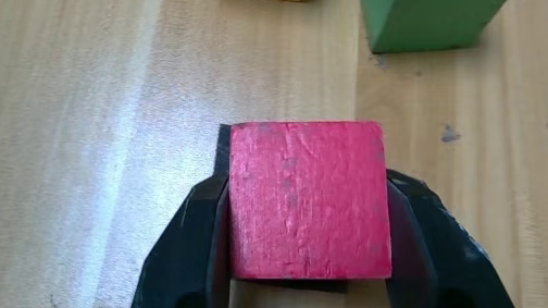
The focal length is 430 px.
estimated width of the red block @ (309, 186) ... 4 cm
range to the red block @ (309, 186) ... 11 cm
